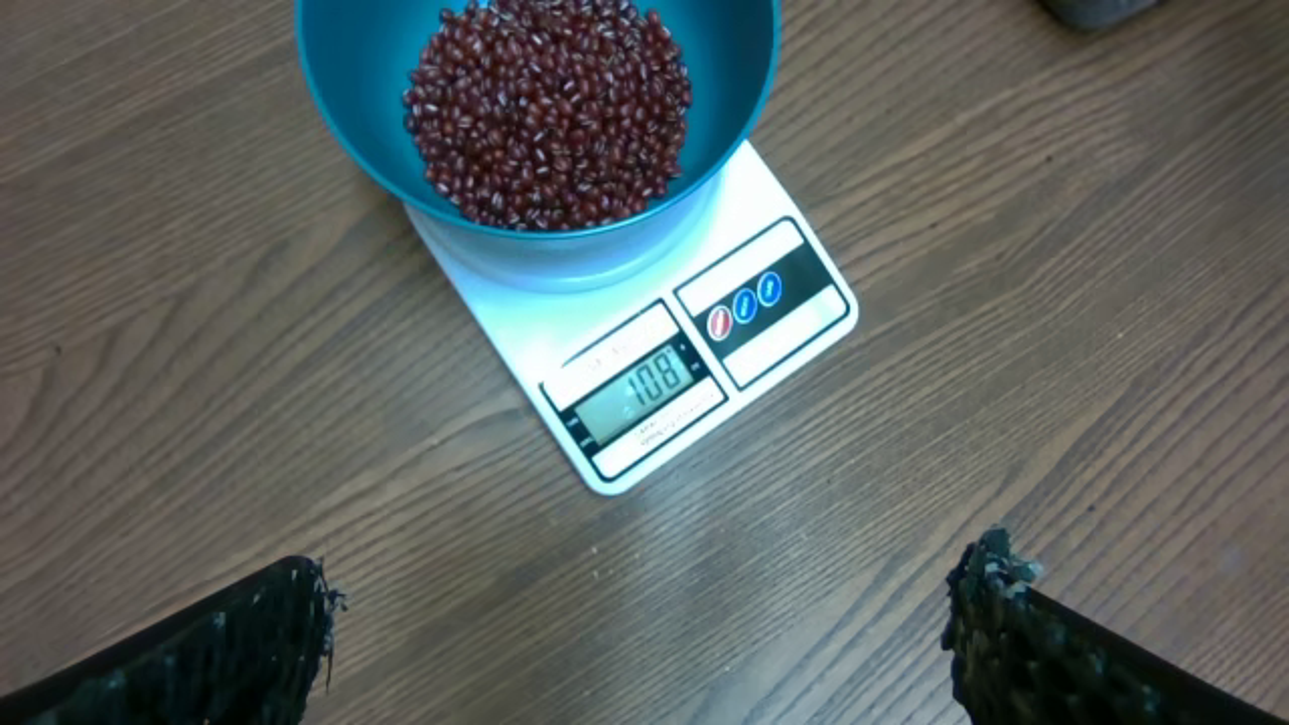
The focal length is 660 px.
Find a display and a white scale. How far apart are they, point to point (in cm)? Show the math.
Display: at (655, 379), depth ≈ 29.5 cm
White scale: at (647, 325), depth ≈ 29.3 cm
Difference in the image plane ≈ 2.5 cm
Depth difference = 29.5 − 29.3 = 0.2 cm
Total distance = √(difference in the image plane² + depth difference²) = √(2.5² + 0.2²) = 2.5 cm
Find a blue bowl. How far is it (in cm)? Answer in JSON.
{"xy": [359, 37], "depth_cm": 24.6}
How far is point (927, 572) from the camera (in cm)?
30.7
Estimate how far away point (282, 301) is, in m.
0.30
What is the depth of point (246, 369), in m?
0.30
